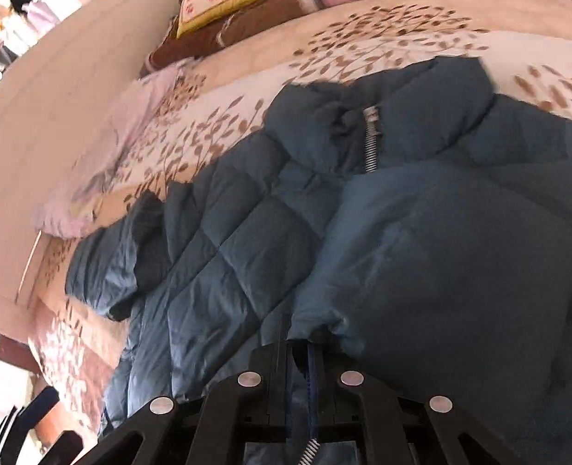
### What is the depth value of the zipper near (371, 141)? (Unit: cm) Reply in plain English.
The zipper near (371, 141) sits 24.1cm from the camera.

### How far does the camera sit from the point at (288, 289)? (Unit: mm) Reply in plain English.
Relative to the camera, the point at (288, 289) sits at a depth of 212mm.

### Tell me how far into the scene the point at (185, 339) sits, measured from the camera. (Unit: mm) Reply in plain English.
Looking through the camera, the point at (185, 339) is about 224mm away.

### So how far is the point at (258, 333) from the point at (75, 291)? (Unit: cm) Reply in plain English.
The point at (258, 333) and the point at (75, 291) are 46.4cm apart.

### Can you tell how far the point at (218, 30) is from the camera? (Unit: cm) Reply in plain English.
The point at (218, 30) is at a depth of 76.4cm.

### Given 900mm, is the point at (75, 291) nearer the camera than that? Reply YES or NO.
YES

